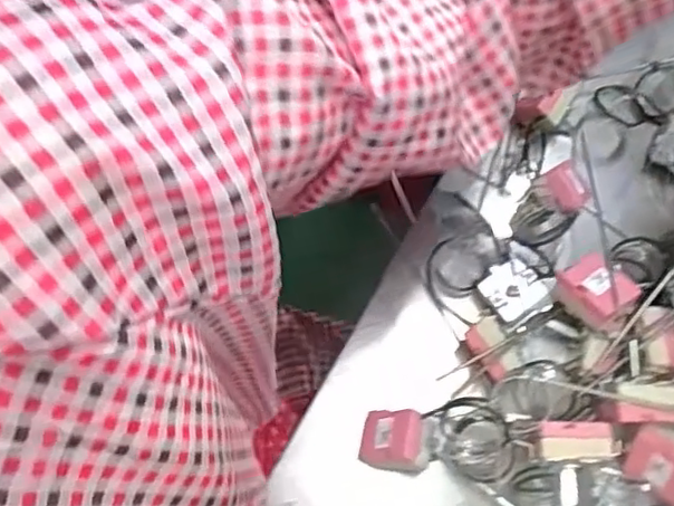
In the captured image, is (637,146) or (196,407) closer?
(196,407)

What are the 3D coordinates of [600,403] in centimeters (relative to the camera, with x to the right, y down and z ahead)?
(17.4, 9.9, 45.5)

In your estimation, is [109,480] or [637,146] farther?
[637,146]

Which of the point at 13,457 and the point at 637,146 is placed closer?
the point at 13,457

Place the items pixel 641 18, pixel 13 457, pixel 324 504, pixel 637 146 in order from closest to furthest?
1. pixel 13 457
2. pixel 641 18
3. pixel 324 504
4. pixel 637 146

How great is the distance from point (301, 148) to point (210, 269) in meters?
0.058

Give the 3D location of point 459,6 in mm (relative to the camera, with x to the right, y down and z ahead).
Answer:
(53, -107, 300)

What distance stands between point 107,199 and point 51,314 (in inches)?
1.24

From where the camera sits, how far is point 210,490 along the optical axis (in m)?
0.237

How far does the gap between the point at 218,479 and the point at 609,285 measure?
0.322 m

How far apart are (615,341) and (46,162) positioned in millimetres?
408

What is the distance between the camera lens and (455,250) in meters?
0.510

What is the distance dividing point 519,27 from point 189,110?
186 millimetres

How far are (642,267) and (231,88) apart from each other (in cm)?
39.8

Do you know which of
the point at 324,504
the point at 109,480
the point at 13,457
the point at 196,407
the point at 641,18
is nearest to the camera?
the point at 13,457

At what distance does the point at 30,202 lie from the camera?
0.519 ft

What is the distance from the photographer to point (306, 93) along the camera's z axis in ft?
0.775

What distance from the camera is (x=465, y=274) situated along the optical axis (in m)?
0.508

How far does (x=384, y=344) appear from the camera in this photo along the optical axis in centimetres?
51.1

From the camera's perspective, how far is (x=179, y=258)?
20.3cm

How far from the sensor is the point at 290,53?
22.9 centimetres

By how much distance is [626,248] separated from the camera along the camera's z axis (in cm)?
49.7
